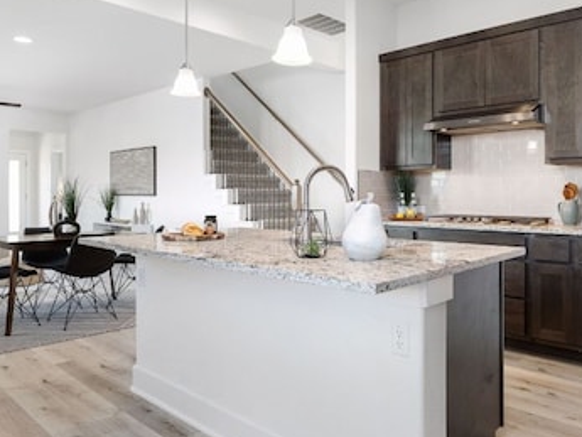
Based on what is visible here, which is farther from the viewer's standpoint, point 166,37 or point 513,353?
point 166,37

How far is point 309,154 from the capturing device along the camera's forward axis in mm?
7103

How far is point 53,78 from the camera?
25.2 feet

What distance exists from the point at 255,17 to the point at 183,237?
354cm

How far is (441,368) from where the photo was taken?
1823mm

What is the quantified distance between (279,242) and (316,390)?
0.92 m

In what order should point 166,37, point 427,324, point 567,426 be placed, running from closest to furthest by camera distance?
point 427,324 < point 567,426 < point 166,37

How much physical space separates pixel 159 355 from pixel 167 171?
5406 mm

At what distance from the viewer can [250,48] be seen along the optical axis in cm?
577

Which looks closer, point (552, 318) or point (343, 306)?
point (343, 306)

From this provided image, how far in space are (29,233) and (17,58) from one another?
2270 millimetres

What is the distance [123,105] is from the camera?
9.24 meters

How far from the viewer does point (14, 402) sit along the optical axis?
122 inches

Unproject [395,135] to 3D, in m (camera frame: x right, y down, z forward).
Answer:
(0.99, -0.77, 4.93)

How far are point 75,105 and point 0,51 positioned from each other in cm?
375

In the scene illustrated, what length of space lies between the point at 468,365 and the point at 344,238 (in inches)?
29.1

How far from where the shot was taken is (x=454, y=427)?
2014mm

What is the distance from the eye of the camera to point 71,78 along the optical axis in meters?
7.65

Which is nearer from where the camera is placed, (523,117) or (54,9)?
(523,117)

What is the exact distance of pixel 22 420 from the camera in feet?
9.26

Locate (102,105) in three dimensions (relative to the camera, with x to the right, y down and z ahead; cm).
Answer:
(-340, -205, 984)

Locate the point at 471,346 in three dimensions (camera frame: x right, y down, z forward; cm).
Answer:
(74, 53, 215)

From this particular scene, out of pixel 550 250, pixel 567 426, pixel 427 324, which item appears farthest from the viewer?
pixel 550 250
